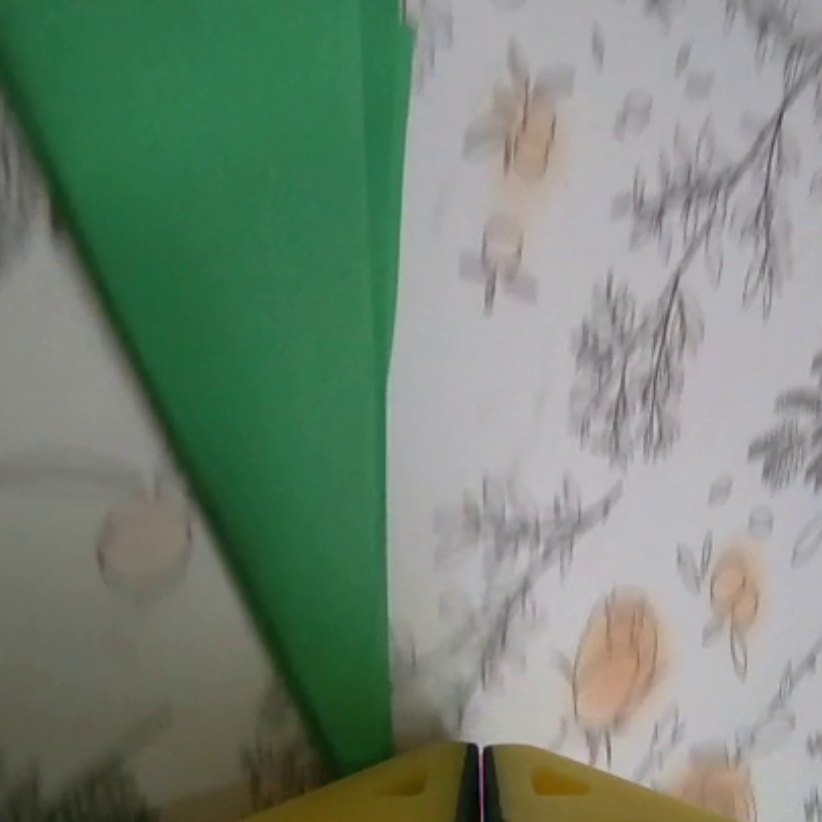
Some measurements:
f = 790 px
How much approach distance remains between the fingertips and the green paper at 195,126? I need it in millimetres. It's 8 millimetres.
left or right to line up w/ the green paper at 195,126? Looks like left.
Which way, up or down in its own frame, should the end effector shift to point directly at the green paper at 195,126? Move up.
